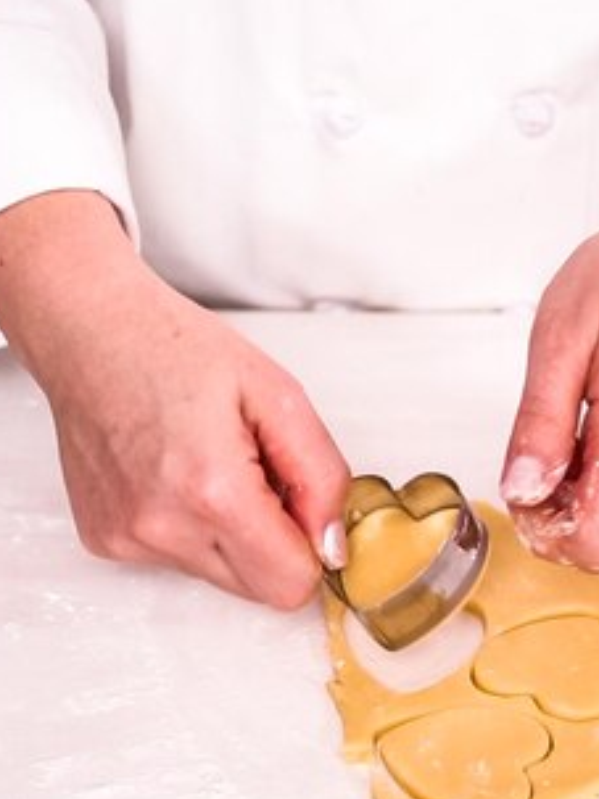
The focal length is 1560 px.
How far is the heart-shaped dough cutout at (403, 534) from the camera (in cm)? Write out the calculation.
Edge pixels: (373, 475), (373, 608)
Physical size ~ 6.3 cm
Apparent size = 608 - 475 = 133 px
Depth = focal length * physical size / apparent size = 1560 * 6.3 / 133 = 73.9 cm
